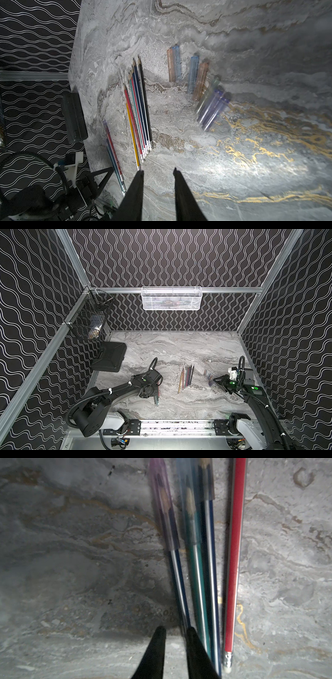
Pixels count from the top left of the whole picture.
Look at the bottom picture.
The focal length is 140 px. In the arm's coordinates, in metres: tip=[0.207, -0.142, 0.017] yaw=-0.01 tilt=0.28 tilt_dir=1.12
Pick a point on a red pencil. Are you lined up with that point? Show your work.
Red pencil: at (235, 547)
Spot straight below the gripper: (174, 625)
Error right in the picture ≈ 0.039 m
Error up in the picture ≈ 0.055 m
Picture right, in the arm's axes = (cos(yaw), sin(yaw)) = (cos(-0.01), sin(-0.01)) = (1.000, -0.010)
Picture up, in the arm's axes = (-sin(yaw), cos(yaw)) = (0.010, 1.000)
Move = error right × picture right + error up × picture up = 0.039 × (1.000, -0.010) + 0.055 × (0.010, 1.000) = (0.040, 0.055) m
Goal = tip + move = (0.207, -0.142) + (0.040, 0.055) = (0.247, -0.087) m
Distance to move = √(0.040² + 0.055²) = 0.068 m
Lined up (within 0.02 m)? 0.068 ≥ 0.02, so no
